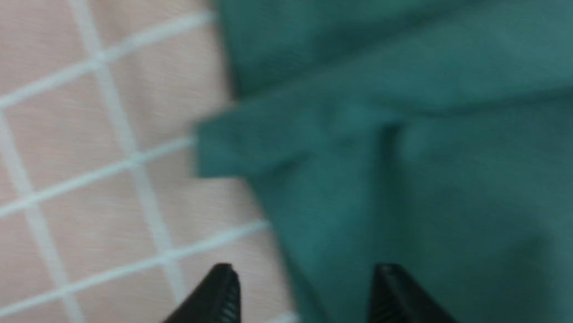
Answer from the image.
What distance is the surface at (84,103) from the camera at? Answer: 7.1 in
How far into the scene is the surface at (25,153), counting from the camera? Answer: 7.3 in
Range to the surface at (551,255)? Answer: 6.4 in
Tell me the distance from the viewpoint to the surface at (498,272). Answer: 6.5 in
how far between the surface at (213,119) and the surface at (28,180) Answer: 3.0 in
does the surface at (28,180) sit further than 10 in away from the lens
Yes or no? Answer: no
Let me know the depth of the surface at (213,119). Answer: 6.7 in
